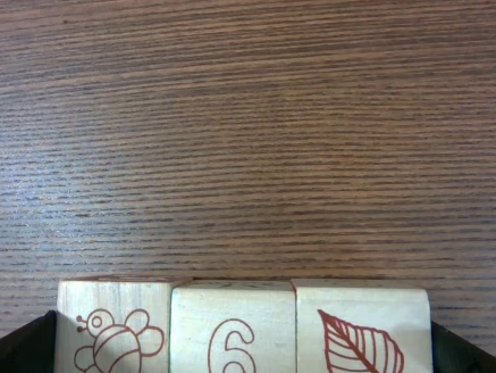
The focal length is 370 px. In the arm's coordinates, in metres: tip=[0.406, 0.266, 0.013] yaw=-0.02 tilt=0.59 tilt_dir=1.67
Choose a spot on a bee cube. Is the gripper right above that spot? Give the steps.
Bee cube: at (115, 307)
Going straight down, the gripper lands at: (235, 337)
Offset right in the picture ≈ -0.026 m
Offset up in the picture ≈ 0.008 m
Picture right, in the arm's axes = (cos(yaw), sin(yaw)) = (cos(-0.02), sin(-0.02)) = (1.000, -0.020)
Picture up, in the arm's axes = (-sin(yaw), cos(yaw)) = (0.020, 1.000)
Move = offset right × picture right + offset up × picture up = -0.026 × (1.000, -0.020) + 0.008 × (0.020, 1.000) = (-0.026, 0.009) m
Target = tip + move = (0.406, 0.266) + (-0.026, 0.009) = (0.380, 0.275) m
Distance to move = √((-0.026)² + 0.009²) = 0.028 m
Lined up (within 0.02 m)? 0.028 ≥ 0.02, so no
